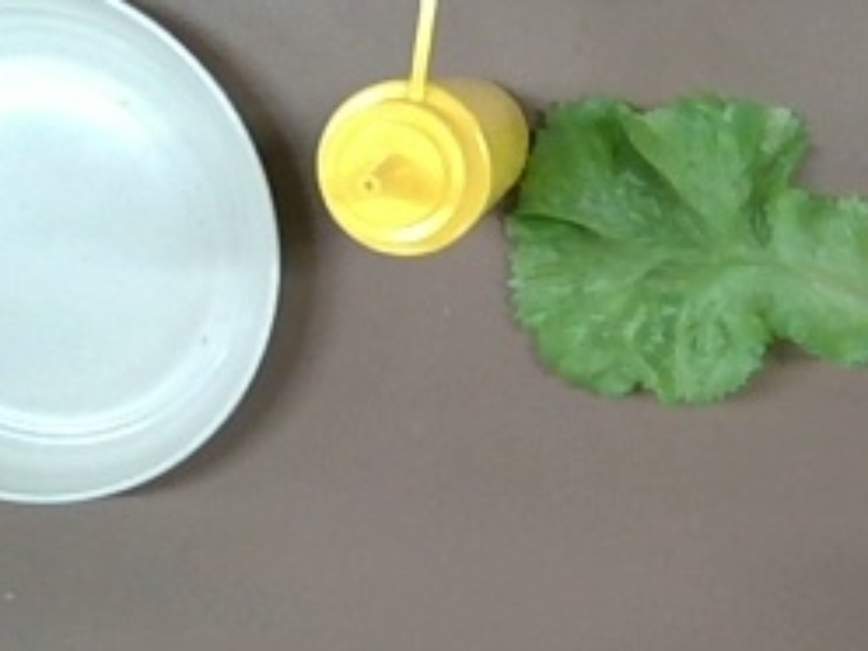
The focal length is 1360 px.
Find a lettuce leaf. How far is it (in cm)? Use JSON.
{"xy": [673, 253], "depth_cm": 49.8}
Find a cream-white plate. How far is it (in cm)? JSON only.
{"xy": [12, 201], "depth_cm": 51.2}
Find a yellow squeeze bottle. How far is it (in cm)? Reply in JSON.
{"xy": [418, 152], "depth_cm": 35.5}
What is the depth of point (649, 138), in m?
0.480
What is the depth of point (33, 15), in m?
0.486
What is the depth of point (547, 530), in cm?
53.6
